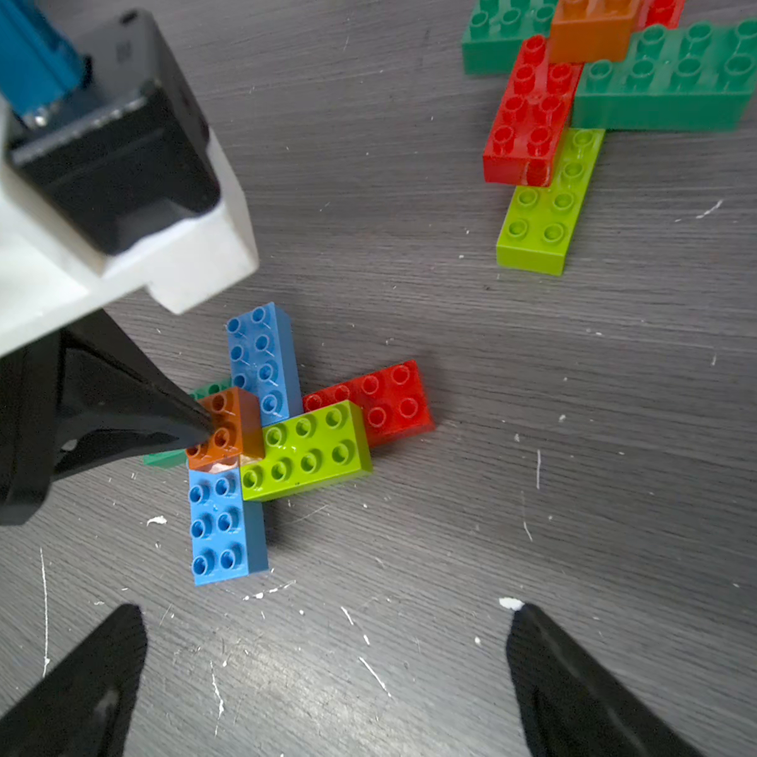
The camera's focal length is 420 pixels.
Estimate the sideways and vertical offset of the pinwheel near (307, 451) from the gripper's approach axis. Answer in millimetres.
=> Left: 13 millimetres and down: 25 millimetres
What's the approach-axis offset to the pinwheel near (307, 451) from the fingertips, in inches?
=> 3.8 inches
